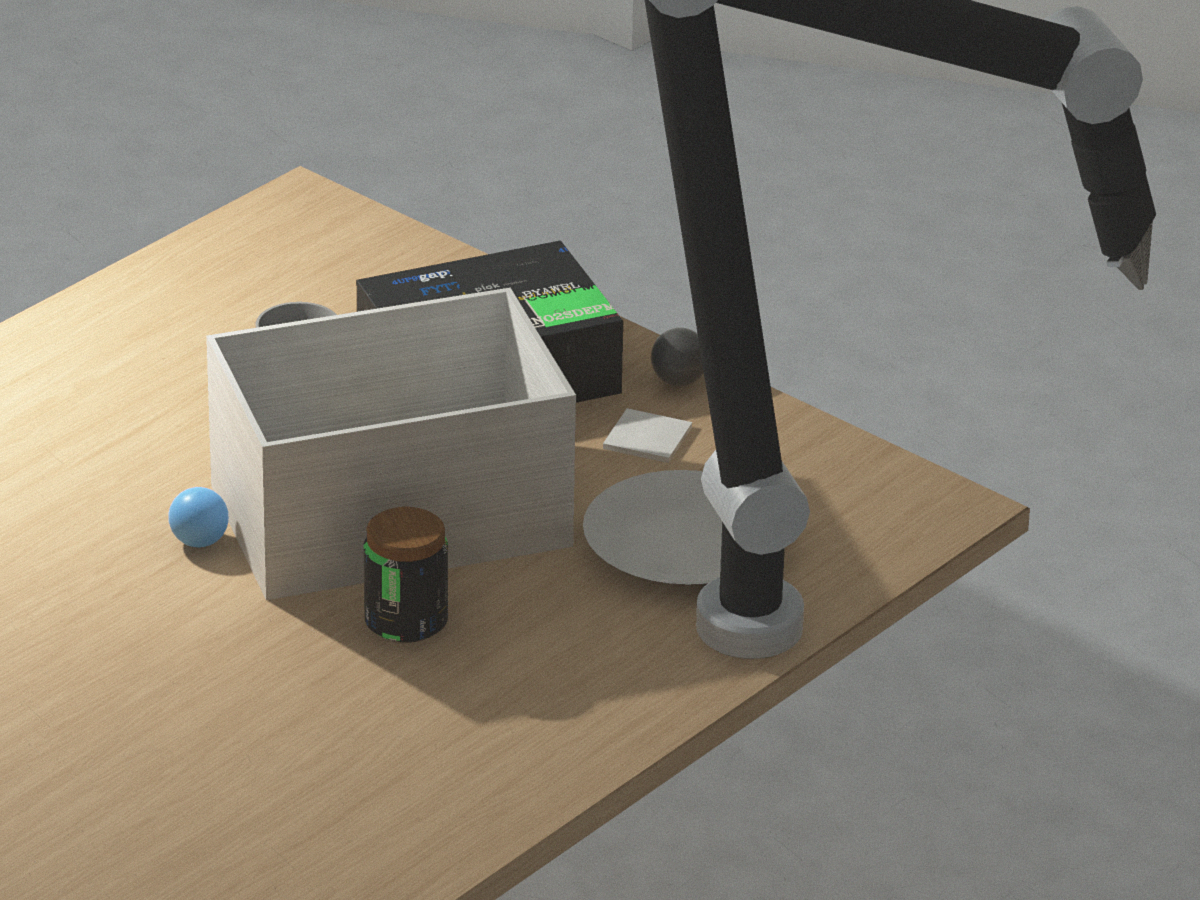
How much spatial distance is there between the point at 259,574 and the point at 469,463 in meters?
0.222

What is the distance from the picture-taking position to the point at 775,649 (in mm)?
4340

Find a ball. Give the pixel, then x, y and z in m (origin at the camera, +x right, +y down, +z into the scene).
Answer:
(198,517), at (-0.375, 0.063, 4.443)

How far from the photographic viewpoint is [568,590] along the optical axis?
4431mm

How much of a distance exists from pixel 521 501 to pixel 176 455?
1.243 feet

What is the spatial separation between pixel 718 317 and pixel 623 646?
0.370m

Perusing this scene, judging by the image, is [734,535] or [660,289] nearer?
[734,535]

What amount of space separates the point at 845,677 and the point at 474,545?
1.338 metres

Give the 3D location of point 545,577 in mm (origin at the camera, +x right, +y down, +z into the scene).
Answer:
(-51, 119, 4448)

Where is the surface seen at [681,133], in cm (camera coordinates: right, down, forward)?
(6.9, -26.9, 404.1)

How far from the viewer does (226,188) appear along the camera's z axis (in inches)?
262.42

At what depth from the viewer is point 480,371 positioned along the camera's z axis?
180.71 inches

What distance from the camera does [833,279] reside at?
6.488 m

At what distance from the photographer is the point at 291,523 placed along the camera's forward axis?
437.2 centimetres

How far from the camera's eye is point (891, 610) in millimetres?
4431

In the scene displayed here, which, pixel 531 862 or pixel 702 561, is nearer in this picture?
pixel 531 862

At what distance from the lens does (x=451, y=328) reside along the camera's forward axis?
14.936 feet

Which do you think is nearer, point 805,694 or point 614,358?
point 614,358

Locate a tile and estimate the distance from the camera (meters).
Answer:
(647, 435), 4.643 meters
